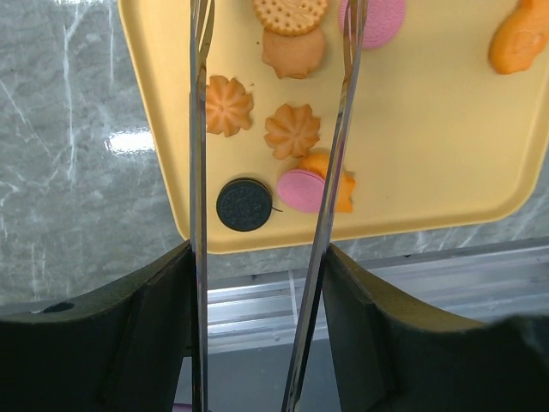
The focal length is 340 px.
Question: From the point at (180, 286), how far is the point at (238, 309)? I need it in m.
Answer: Looks like 0.24 meters.

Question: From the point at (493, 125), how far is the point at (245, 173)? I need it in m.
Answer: Looks like 0.20 meters.

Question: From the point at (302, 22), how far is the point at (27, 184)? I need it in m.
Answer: Looks like 0.24 meters.

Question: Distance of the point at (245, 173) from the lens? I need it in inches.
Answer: 11 inches or so.

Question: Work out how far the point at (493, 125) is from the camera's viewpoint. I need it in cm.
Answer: Around 27 centimeters.

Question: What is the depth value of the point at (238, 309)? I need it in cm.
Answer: Its depth is about 34 centimeters.

